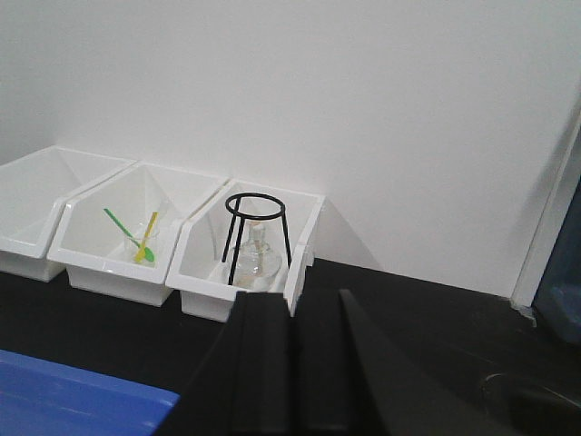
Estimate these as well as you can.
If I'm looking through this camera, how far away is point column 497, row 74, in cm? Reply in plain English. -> Point column 497, row 74 appears at a camera distance of 60.5 cm.
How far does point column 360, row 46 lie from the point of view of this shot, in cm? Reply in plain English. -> Seen from the camera, point column 360, row 46 lies at a depth of 62.5 cm.
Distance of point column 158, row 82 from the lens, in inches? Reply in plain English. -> In this image, the depth of point column 158, row 82 is roughly 27.6 in.
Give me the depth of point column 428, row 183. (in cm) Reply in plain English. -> Relative to the camera, point column 428, row 183 sits at a depth of 67.5 cm.
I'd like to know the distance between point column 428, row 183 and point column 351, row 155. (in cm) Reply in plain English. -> In the real scene, point column 428, row 183 and point column 351, row 155 are separated by 12.0 cm, point to point.
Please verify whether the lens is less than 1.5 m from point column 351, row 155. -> Yep.
